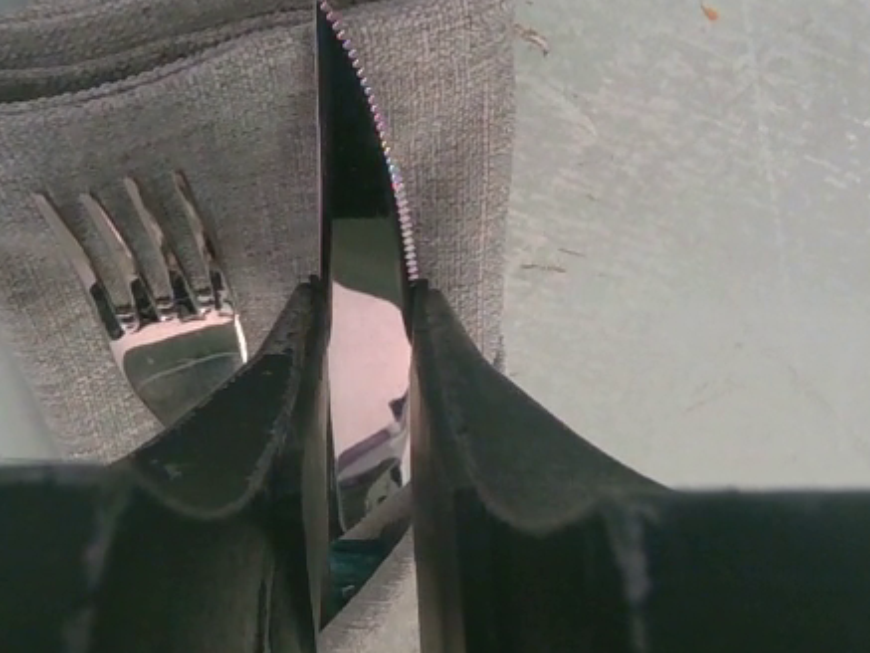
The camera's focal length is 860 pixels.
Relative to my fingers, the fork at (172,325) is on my left.
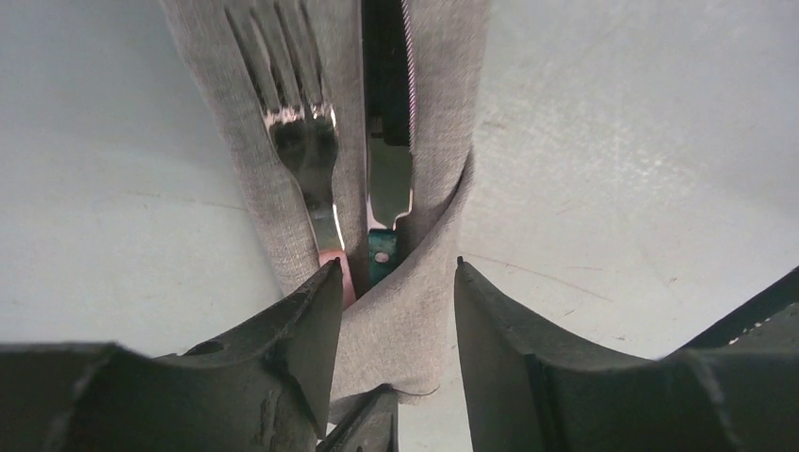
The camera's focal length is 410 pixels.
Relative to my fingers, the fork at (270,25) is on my left.
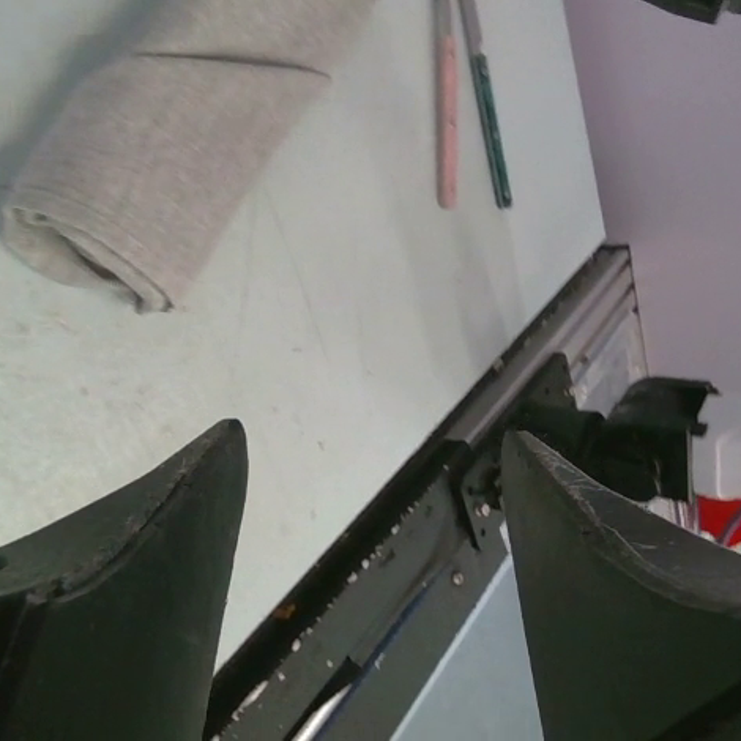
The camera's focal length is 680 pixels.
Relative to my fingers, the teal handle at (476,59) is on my right.
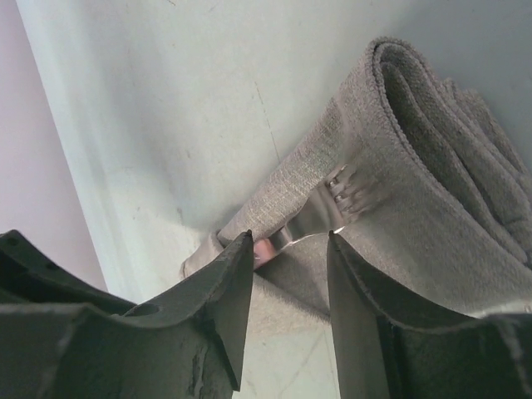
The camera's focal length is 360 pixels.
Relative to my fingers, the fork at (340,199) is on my right.
